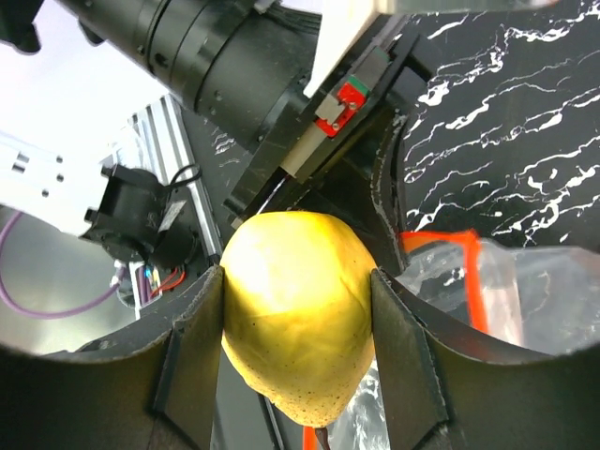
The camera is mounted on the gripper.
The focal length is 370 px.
How far away does the surface at <479, 230> sit from the point where this was shot? (Unit: m) Reply in plain English. Depth: 0.366 meters.
Camera-to-surface at <436, 294> range? (Unit: m) Reply in plain English. About 0.356 meters from the camera.
Camera distance of the surface at <508, 336>? (Unit: m) Reply in plain English. I'd say 0.319 meters.
Along the viewing direction, how far away is the surface at <140, 366>? (Unit: m) Reply in plain English. The camera is 0.063 meters from the surface at <140, 366>.
Could you tell me how far apart the surface at <569, 34> and the surface at <508, 336> really are? (Unit: m) Reply in plain English. Just about 0.358 meters.
depth from camera for the surface at <396, 223>
(Unit: m) Reply in plain English. About 0.185 meters from the camera.
